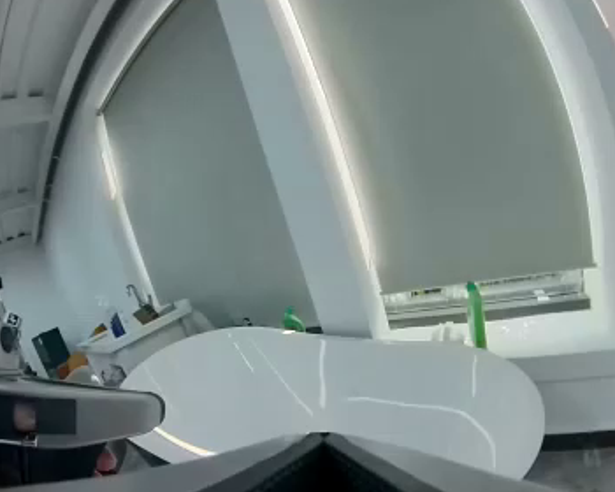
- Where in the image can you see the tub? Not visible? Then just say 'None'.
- column 354, row 390
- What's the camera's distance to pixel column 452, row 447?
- 22.7 inches or so.
